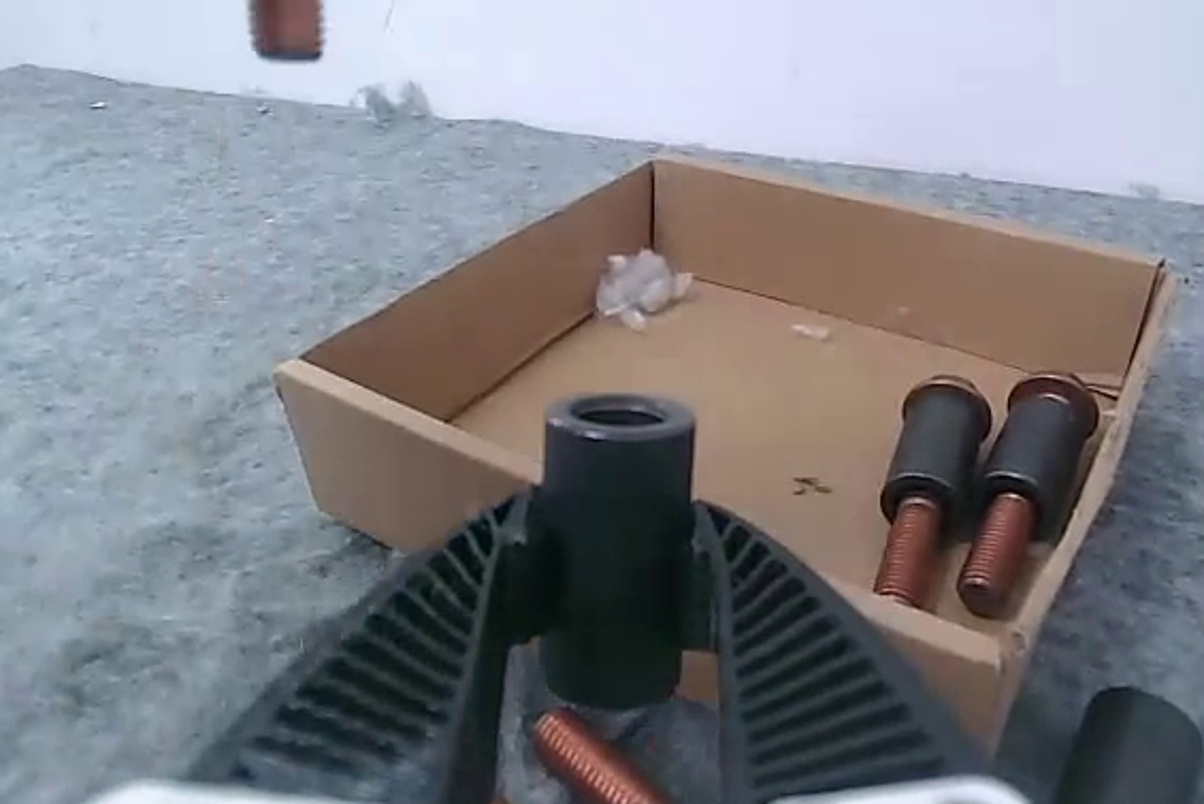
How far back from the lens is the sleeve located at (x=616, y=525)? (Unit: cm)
11.7
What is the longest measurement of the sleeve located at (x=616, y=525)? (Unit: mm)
40
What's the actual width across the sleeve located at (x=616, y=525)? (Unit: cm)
1.7
